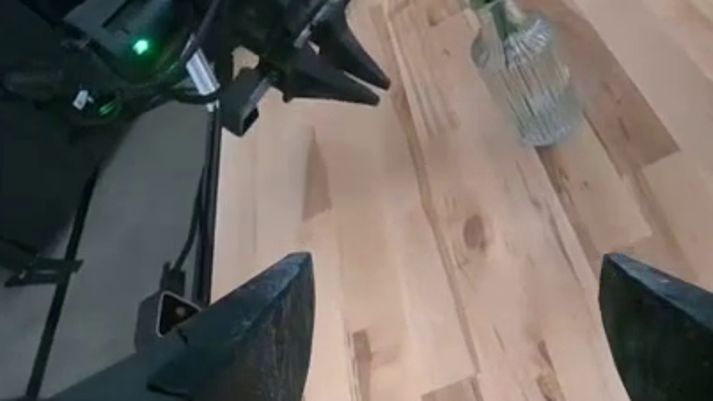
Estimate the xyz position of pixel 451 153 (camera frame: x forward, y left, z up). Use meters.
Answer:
(0.476, -0.081, 0.040)

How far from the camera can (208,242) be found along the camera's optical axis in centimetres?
58.3

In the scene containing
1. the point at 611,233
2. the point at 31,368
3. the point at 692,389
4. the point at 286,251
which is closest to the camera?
the point at 692,389

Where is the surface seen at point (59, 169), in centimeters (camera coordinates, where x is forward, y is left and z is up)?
(250.7, 122.6, 13.3)

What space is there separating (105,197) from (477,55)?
2.388 meters

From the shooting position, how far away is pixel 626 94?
41.3 cm

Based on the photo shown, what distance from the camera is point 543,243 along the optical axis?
0.386 m

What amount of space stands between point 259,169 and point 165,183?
1.809 m

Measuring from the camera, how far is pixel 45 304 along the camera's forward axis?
227.8cm

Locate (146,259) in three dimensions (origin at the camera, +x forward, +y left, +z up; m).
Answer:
(2.088, 0.723, -0.204)

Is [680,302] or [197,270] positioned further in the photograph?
[197,270]

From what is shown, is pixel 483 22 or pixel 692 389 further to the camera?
pixel 483 22

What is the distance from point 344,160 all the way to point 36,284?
2268 mm

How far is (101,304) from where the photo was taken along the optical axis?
2.080 m

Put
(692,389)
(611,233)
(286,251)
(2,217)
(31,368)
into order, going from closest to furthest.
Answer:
(692,389)
(611,233)
(286,251)
(31,368)
(2,217)

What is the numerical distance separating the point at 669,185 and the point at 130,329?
6.090 ft

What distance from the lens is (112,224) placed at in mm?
2350

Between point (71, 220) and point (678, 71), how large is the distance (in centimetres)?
256.8

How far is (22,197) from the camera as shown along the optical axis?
238.7cm

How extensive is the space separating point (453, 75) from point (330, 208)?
16.7cm

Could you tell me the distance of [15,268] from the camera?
7.865 feet

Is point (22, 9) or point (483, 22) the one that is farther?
point (22, 9)

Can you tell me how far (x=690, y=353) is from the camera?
0.074 m
